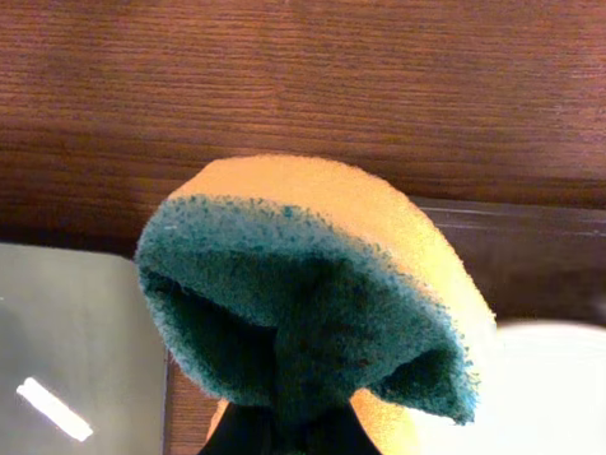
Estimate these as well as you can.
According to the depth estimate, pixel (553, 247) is 20.8 cm from the camera.
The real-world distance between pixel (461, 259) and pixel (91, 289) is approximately 19.1 cm.
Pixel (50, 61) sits 18.7 cm from the camera.
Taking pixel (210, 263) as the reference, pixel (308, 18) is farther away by 11.2 cm.
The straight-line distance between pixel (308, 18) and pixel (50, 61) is 12.0 cm.
